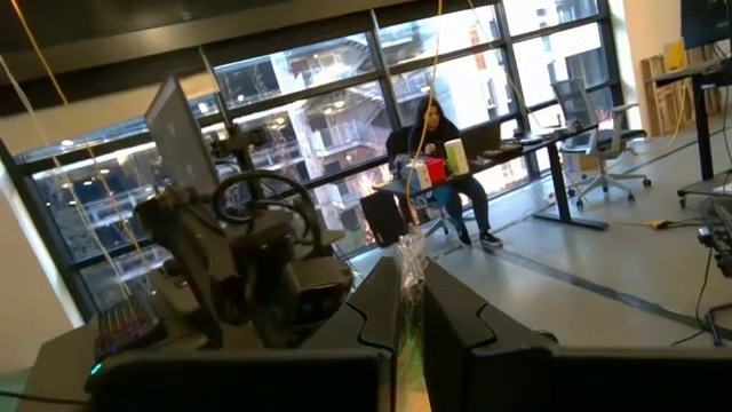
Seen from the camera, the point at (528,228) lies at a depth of 3.26 metres.
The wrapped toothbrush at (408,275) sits 0.09 metres from the camera.
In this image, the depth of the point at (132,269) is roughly 3.25 metres.
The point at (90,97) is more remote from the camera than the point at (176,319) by 2.00 metres.
